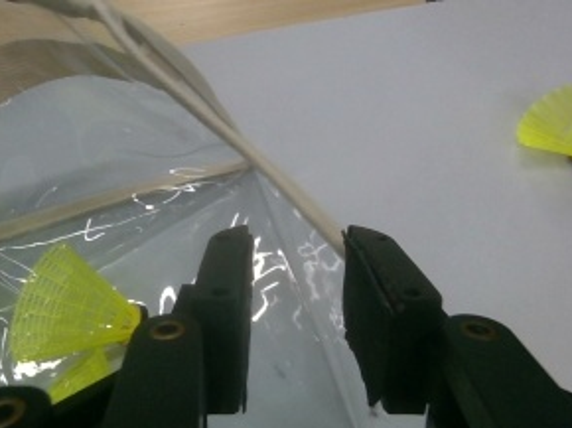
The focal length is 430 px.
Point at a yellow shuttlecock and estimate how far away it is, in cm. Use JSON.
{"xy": [559, 125], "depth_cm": 38.0}
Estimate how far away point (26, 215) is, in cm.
28.7
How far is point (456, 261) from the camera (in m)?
0.350
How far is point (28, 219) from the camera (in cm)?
28.7
